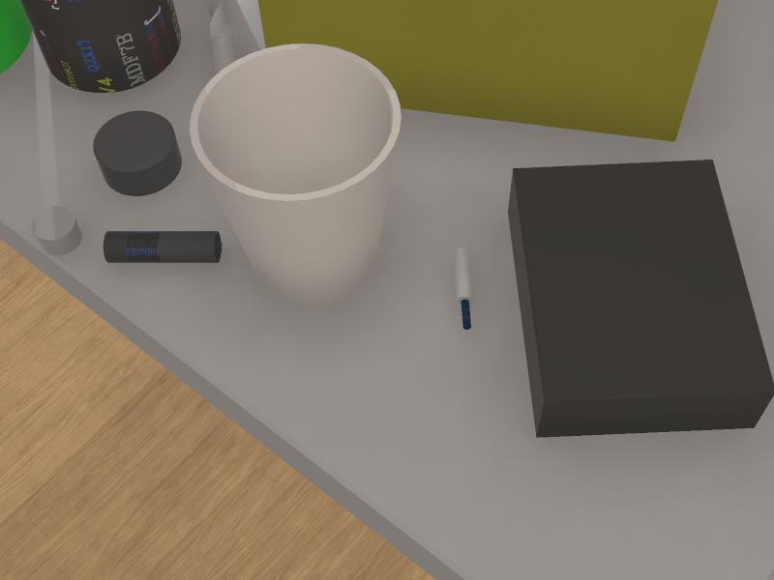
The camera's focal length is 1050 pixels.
<question>Could you check if the box at (634, 301) is closer to the camera than 57 centimeters?</question>
<answer>Yes.</answer>
<question>i need the depth for the cylinder at (137, 153)
In cm, please. Tell me briefly.</question>
<answer>Around 48.3 centimeters.</answer>
<question>closer to camera: the spot at (602, 424) or the spot at (695, 109)? Tell me briefly.</question>
<answer>The nearer one is the spot at (602, 424).</answer>
